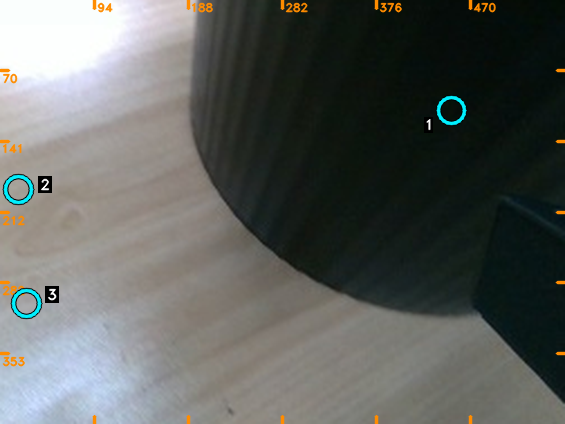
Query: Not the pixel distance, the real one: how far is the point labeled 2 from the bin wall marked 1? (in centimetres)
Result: 15.5 centimeters
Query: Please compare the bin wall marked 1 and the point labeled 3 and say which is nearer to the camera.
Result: the bin wall marked 1
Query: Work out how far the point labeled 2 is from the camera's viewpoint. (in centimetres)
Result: 18.0 centimeters
